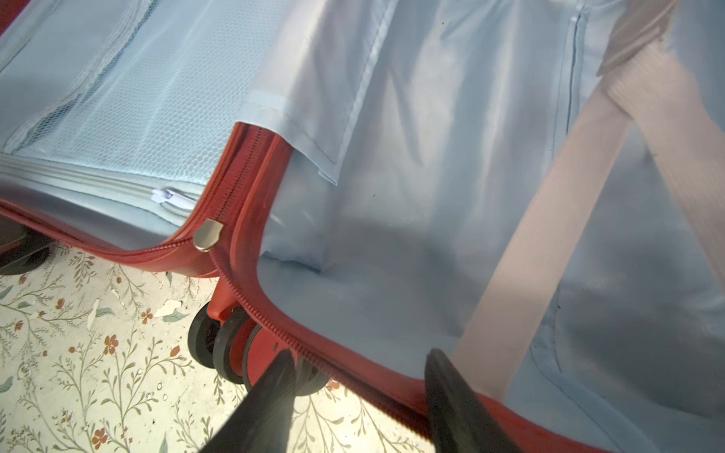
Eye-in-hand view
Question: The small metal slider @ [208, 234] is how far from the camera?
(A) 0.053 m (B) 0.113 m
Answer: B

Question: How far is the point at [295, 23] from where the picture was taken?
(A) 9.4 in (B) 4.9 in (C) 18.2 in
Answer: B

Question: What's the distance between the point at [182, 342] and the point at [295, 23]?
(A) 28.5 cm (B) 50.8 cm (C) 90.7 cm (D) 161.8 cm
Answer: A

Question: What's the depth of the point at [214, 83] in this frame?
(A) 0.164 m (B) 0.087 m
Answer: A

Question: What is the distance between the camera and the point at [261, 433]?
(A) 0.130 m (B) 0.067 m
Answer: B

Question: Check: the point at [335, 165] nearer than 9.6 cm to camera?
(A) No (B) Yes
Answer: A

